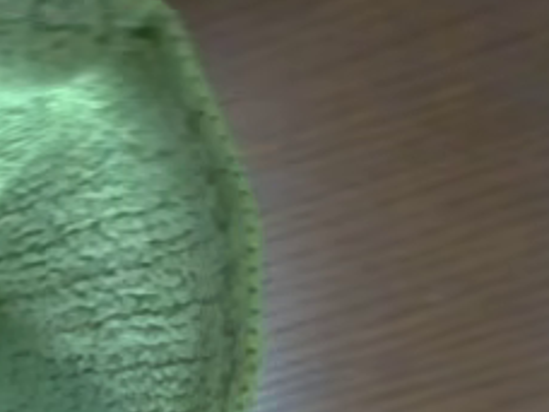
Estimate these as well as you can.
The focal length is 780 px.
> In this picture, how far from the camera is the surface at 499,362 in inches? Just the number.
8.8
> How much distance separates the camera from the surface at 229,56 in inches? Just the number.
6.9
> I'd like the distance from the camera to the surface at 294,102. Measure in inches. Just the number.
7.2
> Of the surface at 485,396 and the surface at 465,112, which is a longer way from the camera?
surface at 485,396
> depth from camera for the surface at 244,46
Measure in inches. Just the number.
6.9
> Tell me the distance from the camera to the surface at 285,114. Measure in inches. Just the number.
7.2
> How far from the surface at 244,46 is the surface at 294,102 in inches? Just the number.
0.7
